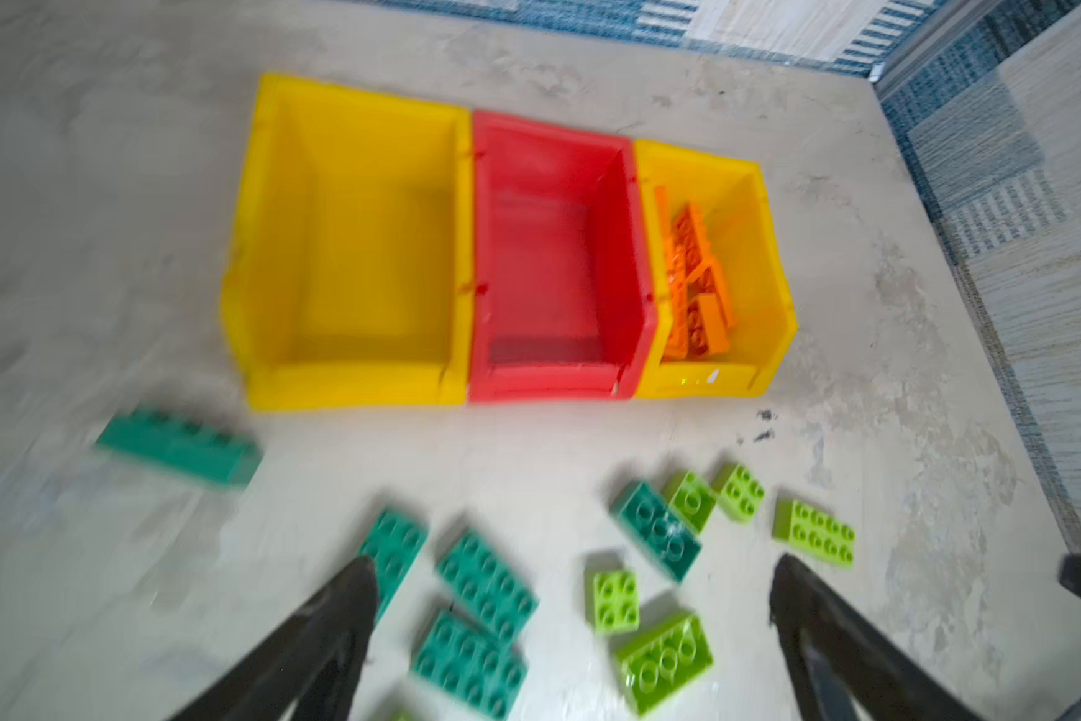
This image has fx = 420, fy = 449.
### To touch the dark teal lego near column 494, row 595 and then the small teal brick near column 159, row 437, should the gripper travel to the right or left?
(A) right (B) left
(B)

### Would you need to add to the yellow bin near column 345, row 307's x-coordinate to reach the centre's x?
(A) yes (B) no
(A)

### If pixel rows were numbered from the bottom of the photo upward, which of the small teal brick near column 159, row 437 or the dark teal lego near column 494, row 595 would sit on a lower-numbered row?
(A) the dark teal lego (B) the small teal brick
(A)

